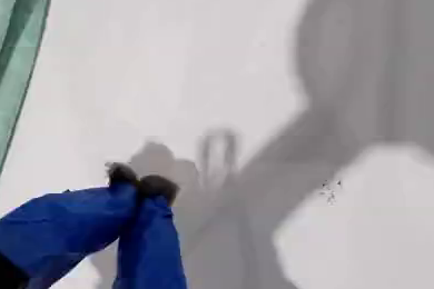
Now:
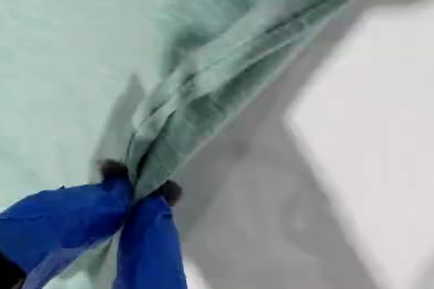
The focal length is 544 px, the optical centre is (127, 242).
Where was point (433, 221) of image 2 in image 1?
[109, 105]
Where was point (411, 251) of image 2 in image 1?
[105, 140]
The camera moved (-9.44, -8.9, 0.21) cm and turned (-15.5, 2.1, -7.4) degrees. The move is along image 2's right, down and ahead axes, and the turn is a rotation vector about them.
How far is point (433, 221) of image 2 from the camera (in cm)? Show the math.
Match in image 1: (109, 105)
Lens distortion: too large to triangulate
Estimated depth ≈ 16.3 cm
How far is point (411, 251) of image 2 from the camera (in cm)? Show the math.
Match in image 1: (105, 140)
Lens distortion: small
With the camera's turn undone = (105, 140) rotated by (15.5, -2.1, 7.4) degrees = (107, -28)
Shift in x = 107 - 411 = -304 px
Pixels from centre = 107 - 127 = -20 px
Depth = (focal length · move right - pixels from centre · move ahead) / shift = (544 · (-9.44) - (-20) · 0.21) / (-304) = (-5135.36 - (-4.2)) / (-304) = -5131.16 / (-304) = 16.9 cm
